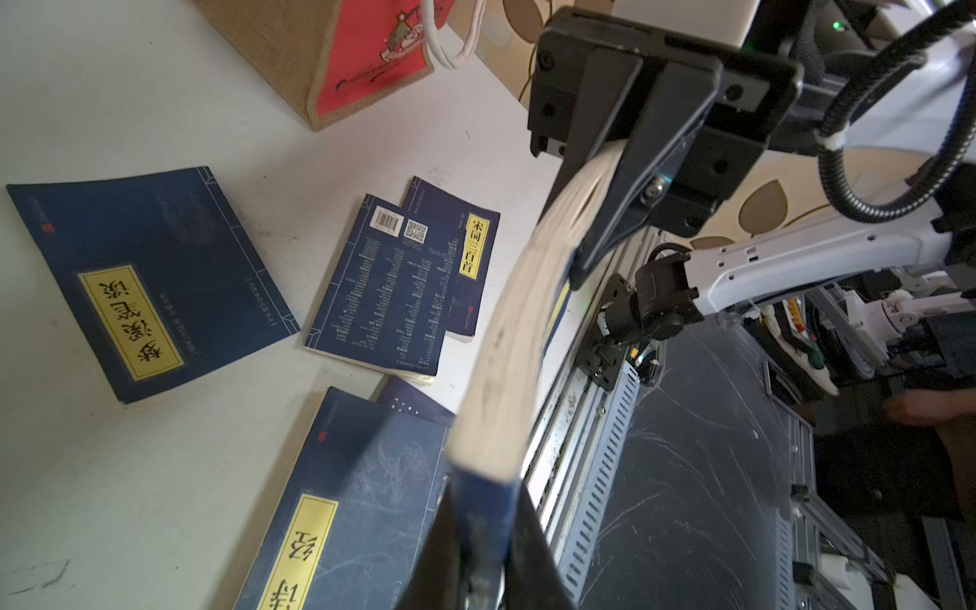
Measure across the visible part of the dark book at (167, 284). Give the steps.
True size ≈ 18.0 cm
Edges: (112, 180), (212, 370)
Apparent size = √((212 - 112)² + (370 - 180)²) = 215 px
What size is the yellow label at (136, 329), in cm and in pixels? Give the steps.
True size ≈ 9.1 cm
Edges: (104, 270), (160, 373)
Apparent size = √((160 - 104)² + (373 - 270)²) = 117 px
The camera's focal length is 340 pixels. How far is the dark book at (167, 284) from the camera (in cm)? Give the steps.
Depth = focal length · true size / apparent size = 340 · 18.0 / 215 = 28.5 cm
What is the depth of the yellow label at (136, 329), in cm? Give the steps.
Depth = focal length · true size / apparent size = 340 · 9.1 / 117 = 26.4 cm
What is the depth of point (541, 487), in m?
0.391
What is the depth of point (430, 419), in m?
0.349
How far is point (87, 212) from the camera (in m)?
0.278
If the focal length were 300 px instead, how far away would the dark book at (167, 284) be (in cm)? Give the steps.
Depth = focal length · true size / apparent size = 300 · 18.0 / 215 = 25.1 cm
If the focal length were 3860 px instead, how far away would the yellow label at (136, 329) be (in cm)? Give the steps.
Depth = focal length · true size / apparent size = 3860 · 9.1 / 117 = 300.2 cm
